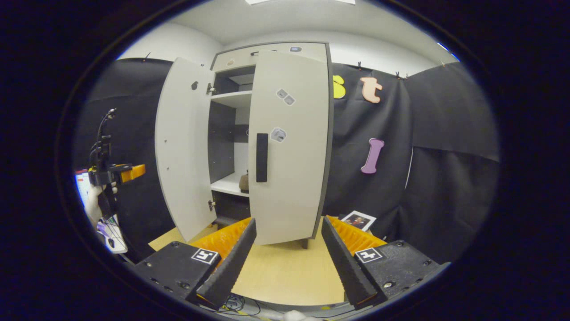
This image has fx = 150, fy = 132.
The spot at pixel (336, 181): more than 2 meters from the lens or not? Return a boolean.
False
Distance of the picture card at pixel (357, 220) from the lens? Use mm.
It's 735 millimeters away.
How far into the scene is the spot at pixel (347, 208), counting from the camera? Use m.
Looks like 1.054 meters.
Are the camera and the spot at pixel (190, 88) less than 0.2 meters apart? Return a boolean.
False
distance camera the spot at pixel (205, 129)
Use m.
0.512 meters from the camera.
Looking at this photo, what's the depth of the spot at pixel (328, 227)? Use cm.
Close to 12.3 centimeters.
